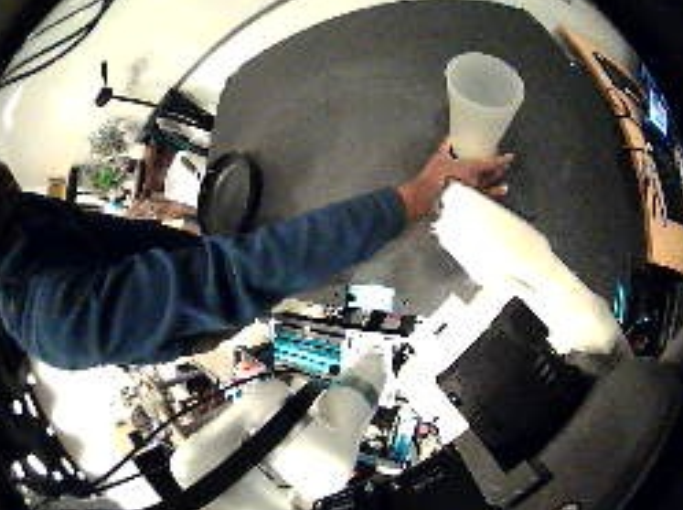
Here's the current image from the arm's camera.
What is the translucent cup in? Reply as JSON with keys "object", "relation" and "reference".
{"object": "translucent cup", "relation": "in", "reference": "person's hand"}

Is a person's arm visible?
Yes, a person's arm reaches across the view.

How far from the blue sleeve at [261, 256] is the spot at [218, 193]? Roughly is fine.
Approximately 522 mm.

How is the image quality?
The image is grainy and soft, with strong fisheye distortion and some overexposed areas.

